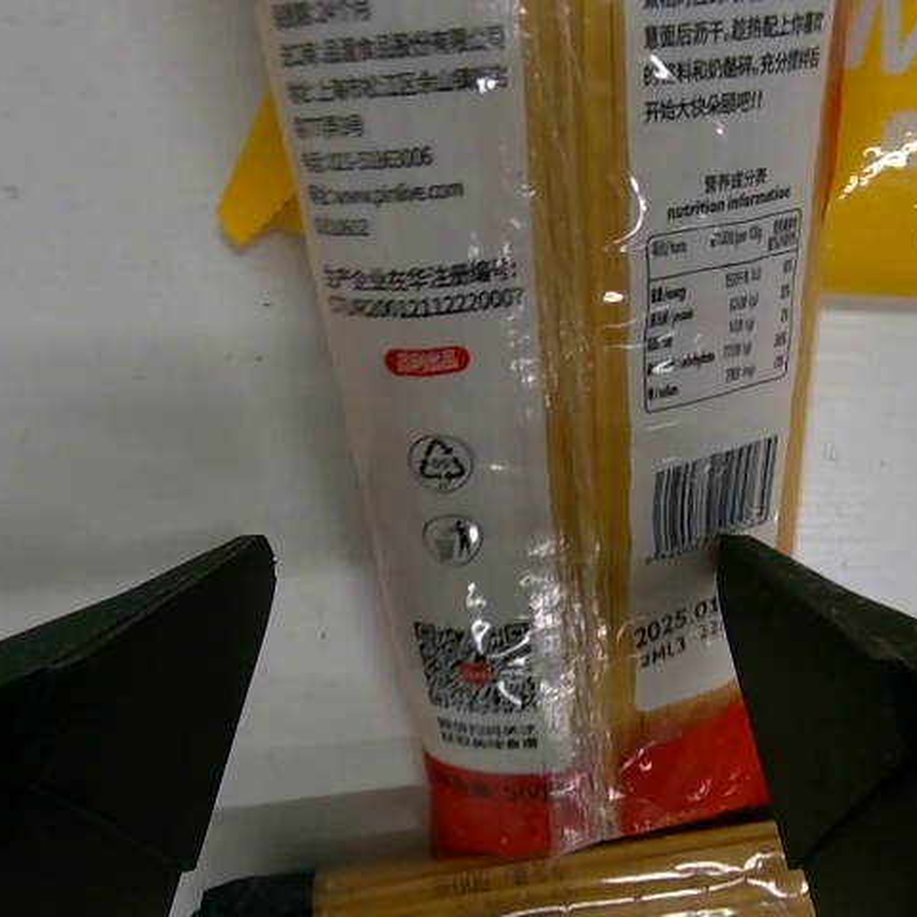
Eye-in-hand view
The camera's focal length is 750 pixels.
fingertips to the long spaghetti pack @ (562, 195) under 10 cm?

yes

